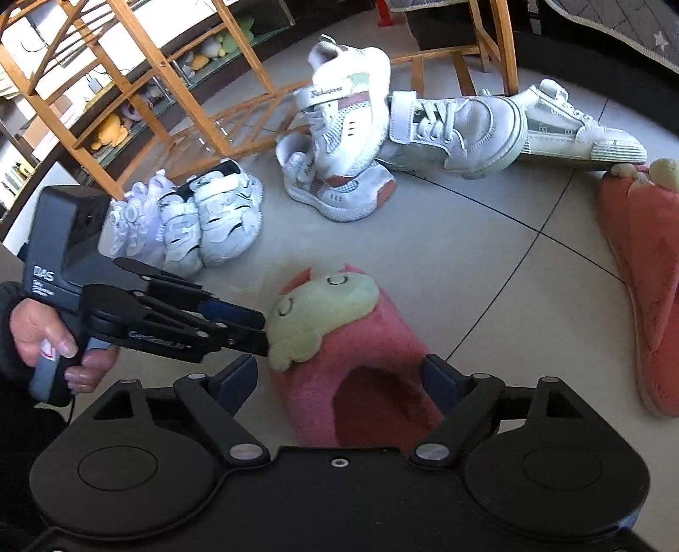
quick check: the point at [287, 47] or the point at [400, 44] closer to cam?
the point at [400, 44]
how far away is the point at [197, 292] from the camera in this shot
246 millimeters
what is distance of the point at [572, 94] to the camera
323 millimeters
What's the depth to the point at [155, 88]?
1021 millimeters
Please report the distance between the lens and the point at [437, 192].
316 millimeters
At what distance from the camera does the point at [144, 261] appear?
409 millimeters
Distance between the point at [287, 47] and the point at [197, 292] please
1323 millimeters
